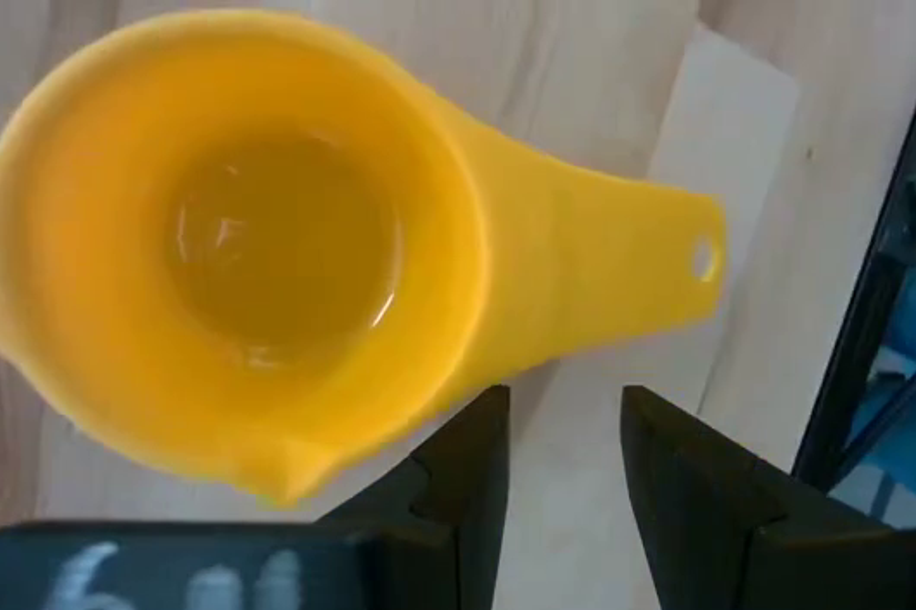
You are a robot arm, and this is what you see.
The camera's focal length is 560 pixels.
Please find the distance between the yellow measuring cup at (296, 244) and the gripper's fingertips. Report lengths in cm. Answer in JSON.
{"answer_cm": 6.6}
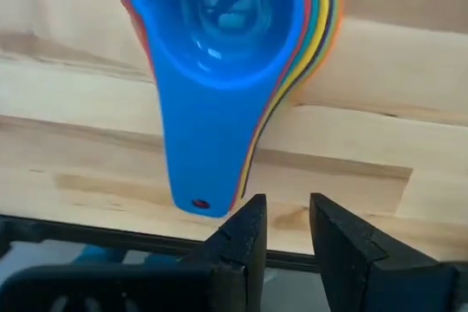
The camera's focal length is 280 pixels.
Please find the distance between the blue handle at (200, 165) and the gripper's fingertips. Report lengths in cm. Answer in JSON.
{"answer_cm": 4.6}
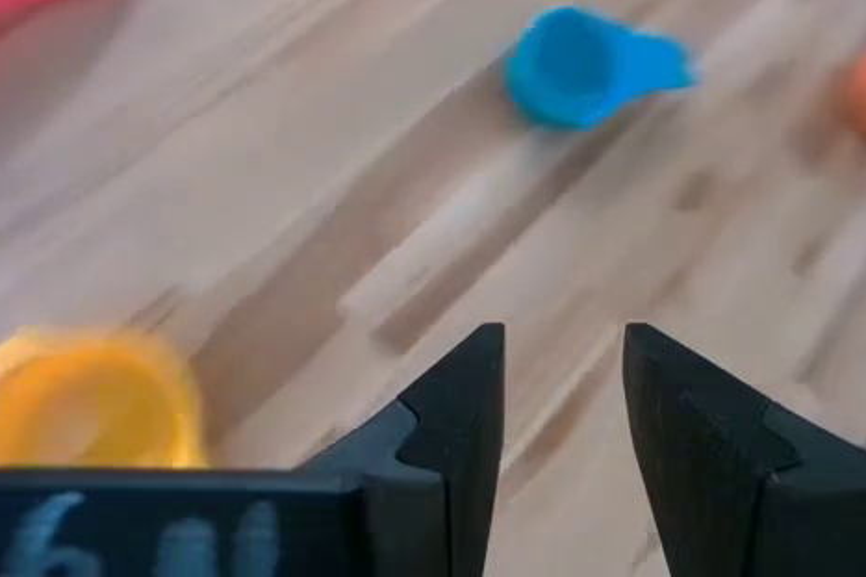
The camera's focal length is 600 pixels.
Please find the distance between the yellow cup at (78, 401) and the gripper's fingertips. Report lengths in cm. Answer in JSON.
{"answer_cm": 24.3}
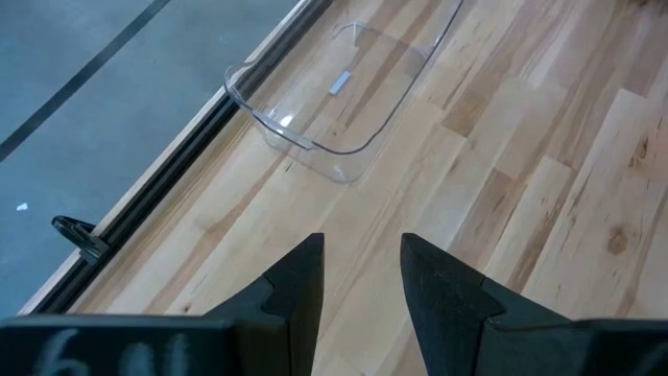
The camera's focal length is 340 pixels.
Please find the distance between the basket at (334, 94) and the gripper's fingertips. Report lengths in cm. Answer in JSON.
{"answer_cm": 37.9}
